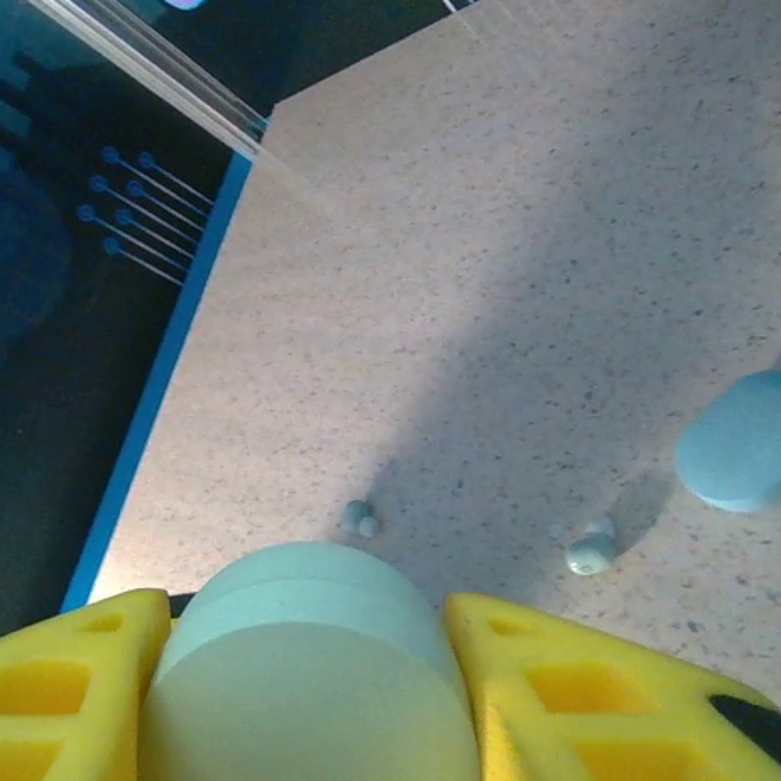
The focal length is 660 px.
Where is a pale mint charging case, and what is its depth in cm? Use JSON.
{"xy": [308, 644], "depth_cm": 7.0}
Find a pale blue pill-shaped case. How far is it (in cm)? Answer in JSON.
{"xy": [756, 440], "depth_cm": 25.1}
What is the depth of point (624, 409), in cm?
32.1
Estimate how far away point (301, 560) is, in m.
0.085
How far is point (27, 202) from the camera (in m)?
0.673
